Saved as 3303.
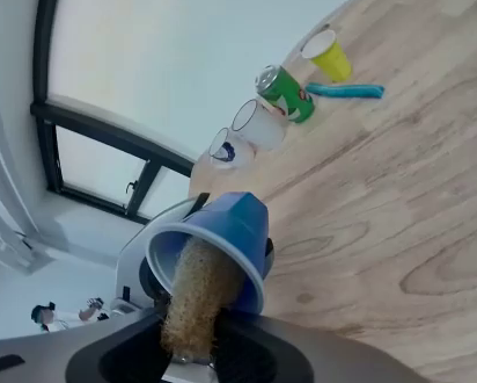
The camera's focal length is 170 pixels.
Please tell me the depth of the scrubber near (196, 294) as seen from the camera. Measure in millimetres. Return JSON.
{"value_mm": 81}
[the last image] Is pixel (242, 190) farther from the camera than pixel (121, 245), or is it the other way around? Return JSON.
{"value": "pixel (121, 245)"}
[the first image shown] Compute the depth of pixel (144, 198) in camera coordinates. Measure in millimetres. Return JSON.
{"value_mm": 1408}
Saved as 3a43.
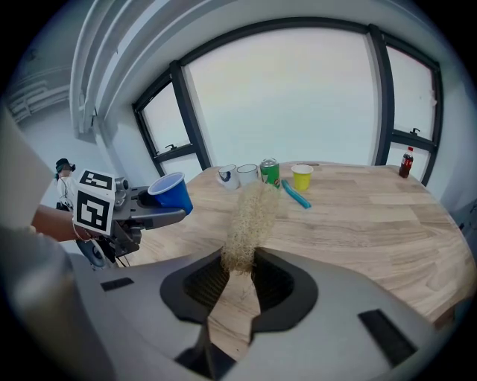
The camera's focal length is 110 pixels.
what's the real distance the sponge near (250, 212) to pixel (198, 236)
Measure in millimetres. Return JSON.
{"value_mm": 267}
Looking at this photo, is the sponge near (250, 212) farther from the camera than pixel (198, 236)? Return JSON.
{"value": false}
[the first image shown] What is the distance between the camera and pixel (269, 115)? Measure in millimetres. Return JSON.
{"value_mm": 356}
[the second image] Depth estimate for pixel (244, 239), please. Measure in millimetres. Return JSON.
{"value_mm": 94}
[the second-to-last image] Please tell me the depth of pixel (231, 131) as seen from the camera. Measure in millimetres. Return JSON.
{"value_mm": 402}
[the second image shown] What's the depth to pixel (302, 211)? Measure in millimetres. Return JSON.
{"value_mm": 300}
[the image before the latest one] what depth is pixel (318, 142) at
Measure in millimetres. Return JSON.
{"value_mm": 312}
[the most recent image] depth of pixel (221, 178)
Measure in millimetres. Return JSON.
{"value_mm": 452}
